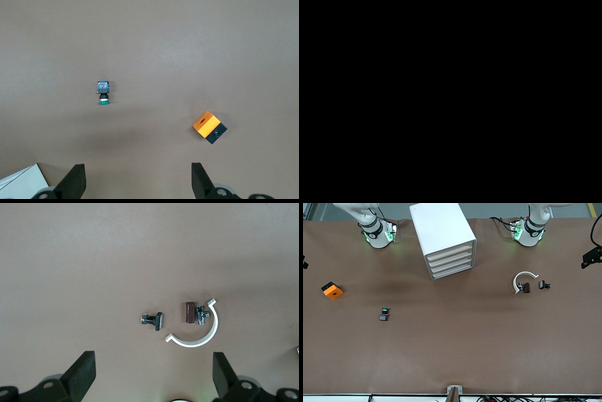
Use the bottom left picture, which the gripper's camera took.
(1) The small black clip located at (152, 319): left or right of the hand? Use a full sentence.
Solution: Compared with the jaws, the small black clip located at (152, 319) is off to the left.
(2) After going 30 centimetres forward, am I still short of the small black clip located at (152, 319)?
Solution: Yes.
